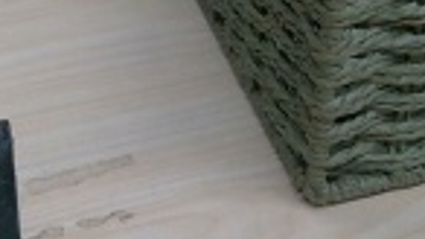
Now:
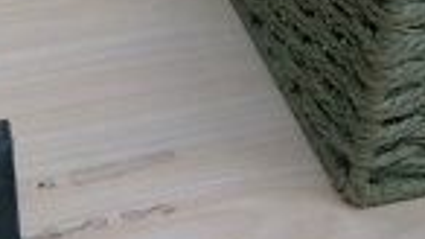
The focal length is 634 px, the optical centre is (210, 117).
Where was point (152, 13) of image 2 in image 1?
[116, 14]
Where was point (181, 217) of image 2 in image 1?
[139, 222]
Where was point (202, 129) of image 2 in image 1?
[163, 132]
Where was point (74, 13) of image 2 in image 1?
[37, 17]
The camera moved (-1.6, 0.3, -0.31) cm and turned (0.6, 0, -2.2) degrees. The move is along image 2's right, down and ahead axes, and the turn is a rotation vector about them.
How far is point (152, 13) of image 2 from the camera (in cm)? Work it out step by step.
Same point in image 1: (116, 14)
Lens distortion: small
With the camera's turn undone = (116, 14) rotated by (-0.6, 0, 2.2) degrees = (120, 17)
Shift in x = 120 - 152 = -32 px
Pixels from centre = 120 - 210 = -90 px
Depth = (focal length * move right - pixels from centre * move ahead) / shift = (634 * (-1.6) - (-90) * (-0.31)) / (-32) = (-1014.4 - 27.9) / (-32) = -1042.3 / (-32) = 32.6 cm
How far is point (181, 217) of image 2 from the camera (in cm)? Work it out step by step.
Same point in image 1: (139, 222)
Lens distortion: small
With the camera's turn undone = (139, 222) rotated by (-0.6, 0, 2.2) degrees = (135, 226)
Shift in x = 135 - 181 = -46 px
Pixels from centre = 135 - 210 = -75 px
Depth = (focal length * move right - pixels from centre * move ahead) / shift = (634 * (-1.6) - (-75) * (-0.31)) / (-46) = (-1014.4 - 23.25) / (-46) = -1037.65 / (-46) = 22.6 cm
